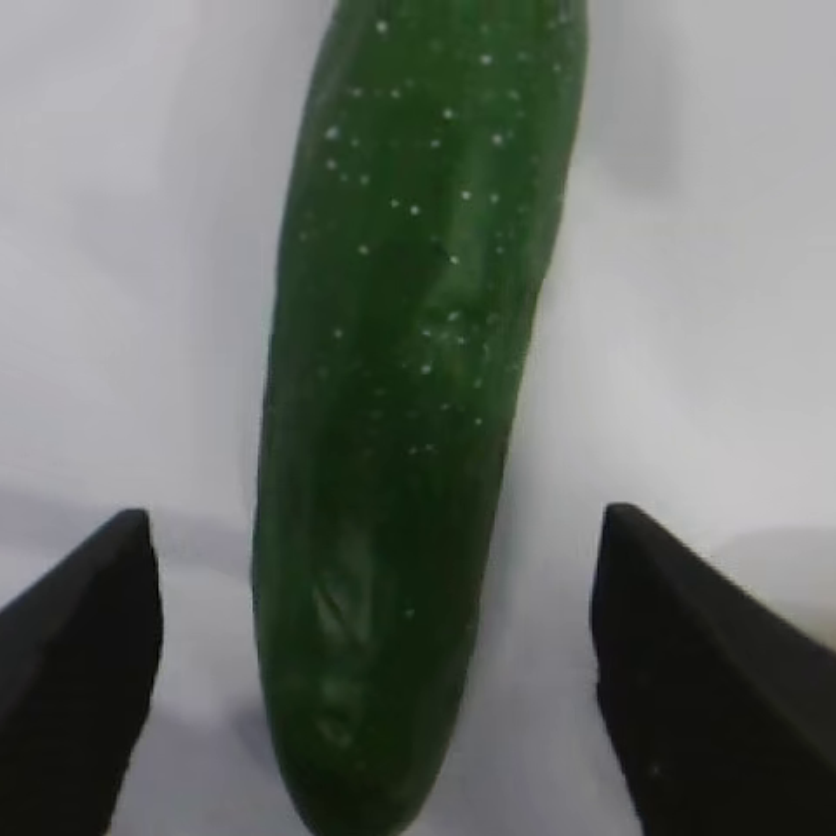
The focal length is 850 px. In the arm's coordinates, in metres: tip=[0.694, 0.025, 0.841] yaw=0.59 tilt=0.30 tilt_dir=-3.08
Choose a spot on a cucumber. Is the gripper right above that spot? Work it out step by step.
Cucumber: at (411, 401)
Going straight down, the gripper lands at: (398, 514)
Error right in the image ≈ 0.002 m
Error up in the image ≈ 0.019 m
Image right, in the arm's axes = (cos(yaw), sin(yaw)) = (cos(0.59), sin(0.59)) = (0.831, 0.556)
Image up, in the arm's axes = (-sin(yaw), cos(yaw)) = (-0.556, 0.831)
Move = error right · image right + error up · image up = 0.002 · (0.831, 0.556) + 0.019 · (-0.556, 0.831) = (-0.009, 0.017) m
Goal = tip + move = (0.694, 0.025) + (-0.009, 0.017) = (0.685, 0.042) m
Distance to move = √((-0.009)² + 0.017²) = 0.019 m
Lined up (within 0.02 m)? 0.019 < 0.02, so yes
